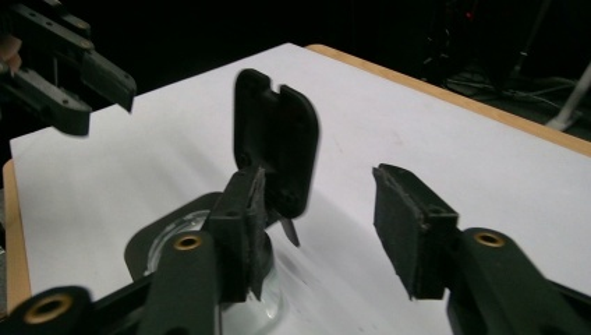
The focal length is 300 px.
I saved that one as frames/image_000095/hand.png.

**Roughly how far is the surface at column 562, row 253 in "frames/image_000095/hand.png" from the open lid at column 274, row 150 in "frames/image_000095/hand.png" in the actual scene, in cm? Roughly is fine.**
25

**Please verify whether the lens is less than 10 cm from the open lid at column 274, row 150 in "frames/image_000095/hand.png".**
No.

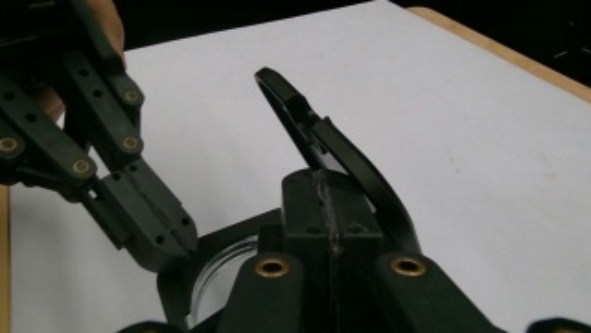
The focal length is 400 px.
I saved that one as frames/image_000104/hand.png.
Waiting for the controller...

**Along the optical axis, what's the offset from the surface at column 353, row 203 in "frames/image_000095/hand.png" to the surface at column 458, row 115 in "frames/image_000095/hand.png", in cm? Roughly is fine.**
10

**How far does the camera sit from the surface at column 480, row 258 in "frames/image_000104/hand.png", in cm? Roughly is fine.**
26

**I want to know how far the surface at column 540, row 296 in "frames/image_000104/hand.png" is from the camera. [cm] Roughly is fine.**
24

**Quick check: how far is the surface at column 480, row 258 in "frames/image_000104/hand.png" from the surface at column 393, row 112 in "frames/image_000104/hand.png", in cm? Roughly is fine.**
16

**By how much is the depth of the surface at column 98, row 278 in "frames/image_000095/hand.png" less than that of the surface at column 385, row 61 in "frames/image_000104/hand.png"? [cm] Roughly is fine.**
19

